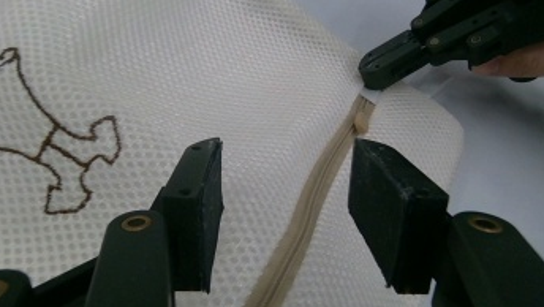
Question: Let me know whether the slider at (x=364, y=116) is farther from the camera than 50cm. Format: JSON
Answer: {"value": false}

Question: Compared with the surface at (x=176, y=209), is the zipper at (x=306, y=209) closer to the camera? Format: JSON
Answer: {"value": false}

Question: Would you say the brown embroidered motif at (x=37, y=138) lies more than 6.9cm from where the camera is? Format: JSON
Answer: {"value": true}

Question: Guess how far the surface at (x=532, y=154) is from the lens. Give it in centimeters. Format: JSON
Answer: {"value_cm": 28.3}

Question: how far away is the surface at (x=448, y=280) from the camera in this shot
Give it in centimeters. Format: JSON
Answer: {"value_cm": 7.3}

